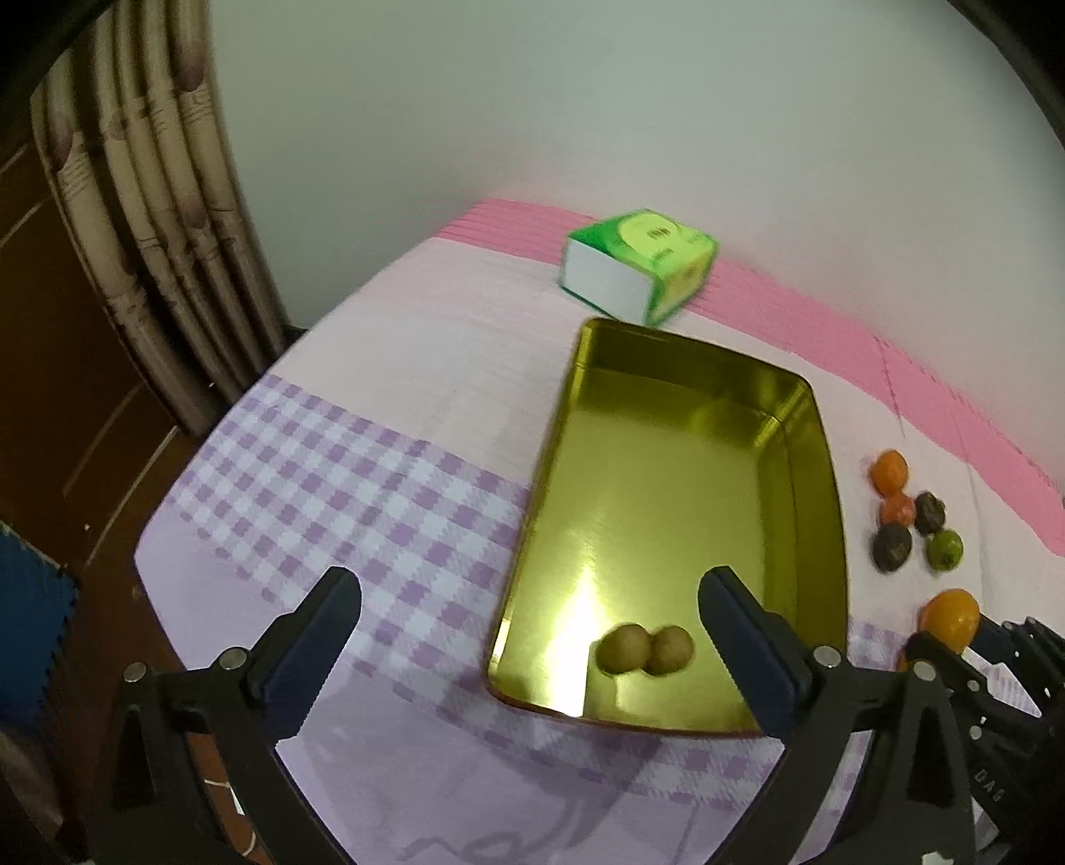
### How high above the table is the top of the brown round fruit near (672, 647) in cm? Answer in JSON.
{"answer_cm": 2.2}

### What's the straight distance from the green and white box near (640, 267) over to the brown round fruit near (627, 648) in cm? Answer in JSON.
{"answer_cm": 26.8}

